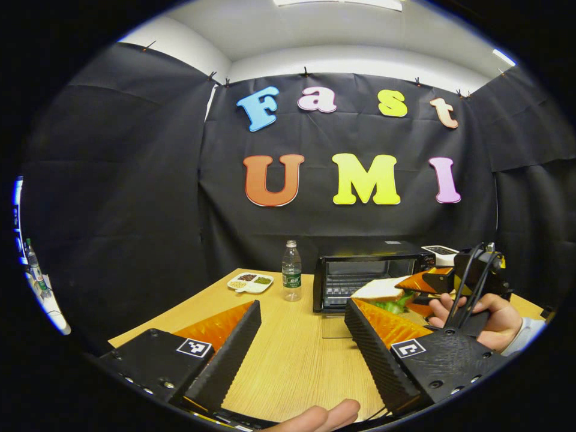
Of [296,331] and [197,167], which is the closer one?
[296,331]

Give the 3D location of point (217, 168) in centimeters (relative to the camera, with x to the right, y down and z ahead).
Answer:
(-37.3, -27.9, 93.3)

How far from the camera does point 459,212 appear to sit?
69.7 centimetres

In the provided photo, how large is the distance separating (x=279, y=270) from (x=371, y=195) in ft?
1.983

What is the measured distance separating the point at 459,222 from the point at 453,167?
342 millimetres

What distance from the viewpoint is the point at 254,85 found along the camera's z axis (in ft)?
3.045

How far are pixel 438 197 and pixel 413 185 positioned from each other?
15.8 cm

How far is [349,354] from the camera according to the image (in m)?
0.275

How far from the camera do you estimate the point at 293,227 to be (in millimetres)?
894

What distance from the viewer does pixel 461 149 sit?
676 mm

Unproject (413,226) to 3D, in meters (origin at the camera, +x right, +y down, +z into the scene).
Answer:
(0.591, 0.055, 0.770)

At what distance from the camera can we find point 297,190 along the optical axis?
0.903 meters

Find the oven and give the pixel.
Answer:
(366, 273)

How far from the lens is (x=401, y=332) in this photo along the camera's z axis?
0.250 feet

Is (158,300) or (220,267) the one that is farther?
(220,267)

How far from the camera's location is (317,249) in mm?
866

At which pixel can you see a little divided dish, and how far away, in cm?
(251, 282), 63.5 cm

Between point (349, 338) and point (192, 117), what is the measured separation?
1.209m

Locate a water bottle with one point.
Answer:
(291,279)
